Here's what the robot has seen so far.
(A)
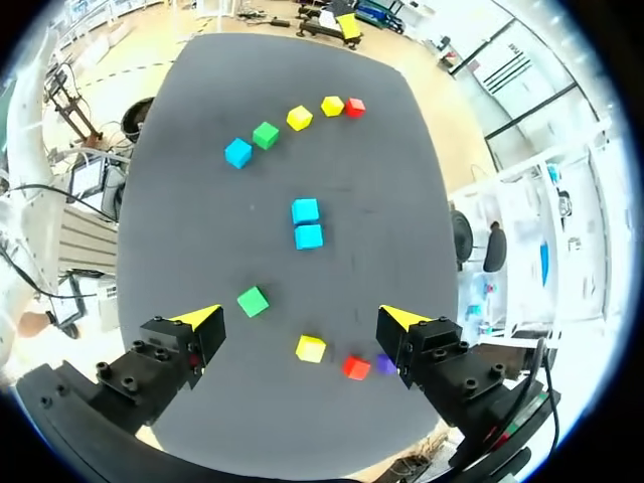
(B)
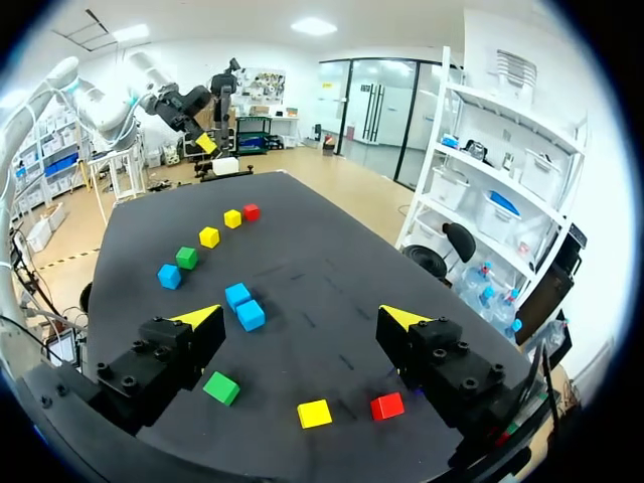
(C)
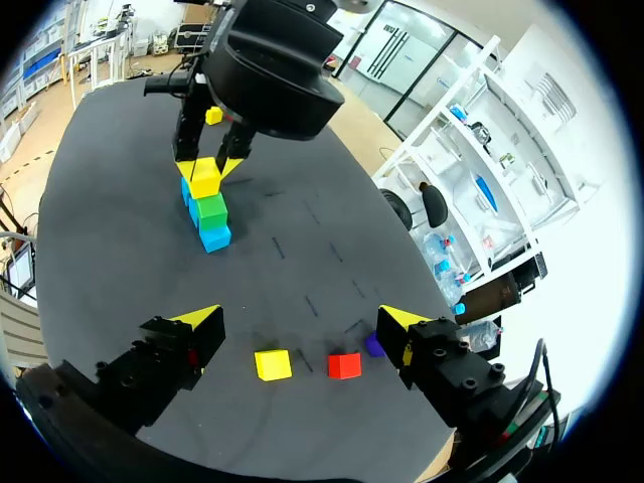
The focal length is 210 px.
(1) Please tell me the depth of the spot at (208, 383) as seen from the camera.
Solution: Approximately 6.6 in.
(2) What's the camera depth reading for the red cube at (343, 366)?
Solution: Approximately 8.2 in.
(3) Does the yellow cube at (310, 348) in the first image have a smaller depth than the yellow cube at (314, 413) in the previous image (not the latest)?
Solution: No.
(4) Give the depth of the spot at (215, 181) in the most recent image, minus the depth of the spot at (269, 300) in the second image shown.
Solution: -5.2 in.
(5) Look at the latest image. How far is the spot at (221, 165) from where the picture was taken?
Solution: Approximately 7.6 in.
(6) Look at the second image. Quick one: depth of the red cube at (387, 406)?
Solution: Approximately 6.9 in.
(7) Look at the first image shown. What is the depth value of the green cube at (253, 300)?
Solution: Approximately 10.0 in.
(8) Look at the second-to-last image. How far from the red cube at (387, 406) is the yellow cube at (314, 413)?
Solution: Approximately 3.5 in.
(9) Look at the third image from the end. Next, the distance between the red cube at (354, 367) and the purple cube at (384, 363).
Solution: Approximately 2.7 in.
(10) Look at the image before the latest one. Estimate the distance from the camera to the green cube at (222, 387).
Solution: Approximately 7.1 in.
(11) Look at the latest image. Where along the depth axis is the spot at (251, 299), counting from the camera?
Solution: Approximately 9.4 in.
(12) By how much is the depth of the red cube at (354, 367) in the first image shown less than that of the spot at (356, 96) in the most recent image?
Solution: 105.3 in.
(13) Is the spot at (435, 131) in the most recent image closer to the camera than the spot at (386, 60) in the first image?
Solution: Yes.
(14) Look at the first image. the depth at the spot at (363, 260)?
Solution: Approximately 13.5 in.
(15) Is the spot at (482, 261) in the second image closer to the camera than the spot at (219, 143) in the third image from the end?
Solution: No.
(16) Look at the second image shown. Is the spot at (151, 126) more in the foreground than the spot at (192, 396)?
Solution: No.
